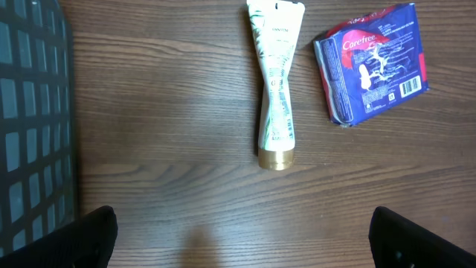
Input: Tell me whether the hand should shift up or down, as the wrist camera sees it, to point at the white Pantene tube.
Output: up
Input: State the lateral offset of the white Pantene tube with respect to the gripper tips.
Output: right: 1.7 inches
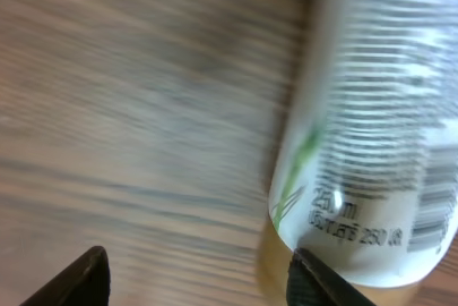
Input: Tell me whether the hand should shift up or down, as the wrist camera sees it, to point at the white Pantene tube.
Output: up
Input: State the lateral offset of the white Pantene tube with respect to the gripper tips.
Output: right: 2.4 inches
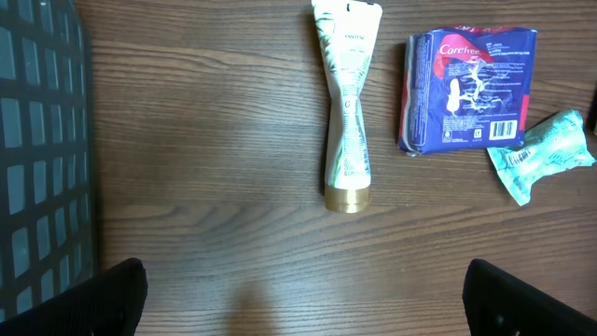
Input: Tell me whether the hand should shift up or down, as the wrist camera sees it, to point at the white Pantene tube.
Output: up
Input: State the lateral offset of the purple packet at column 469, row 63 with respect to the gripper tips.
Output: right: 6.4 inches
